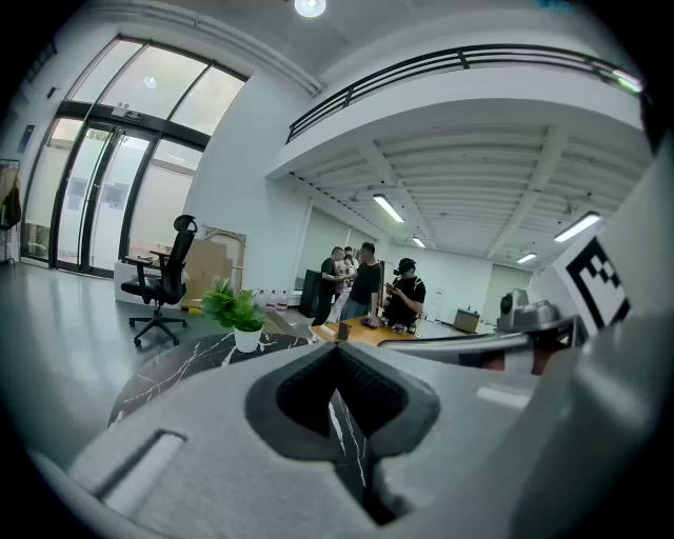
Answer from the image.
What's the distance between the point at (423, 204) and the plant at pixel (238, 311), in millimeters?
about 3544 mm
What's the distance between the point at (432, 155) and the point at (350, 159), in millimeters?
about 1152 mm
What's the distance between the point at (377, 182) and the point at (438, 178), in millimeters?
about 1033 mm
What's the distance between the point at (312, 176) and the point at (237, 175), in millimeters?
about 1403 mm
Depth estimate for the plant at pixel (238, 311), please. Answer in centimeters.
about 48.7 cm
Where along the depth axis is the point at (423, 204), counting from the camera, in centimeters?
about 292.6 cm
